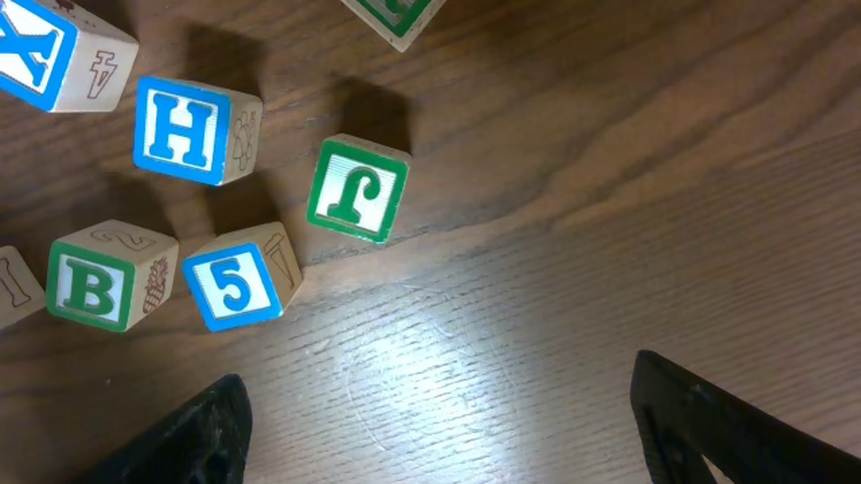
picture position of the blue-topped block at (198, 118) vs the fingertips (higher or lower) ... higher
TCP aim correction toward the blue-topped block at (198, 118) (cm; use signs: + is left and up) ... +7.4, +4.8
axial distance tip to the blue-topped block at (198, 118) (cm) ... 7.2
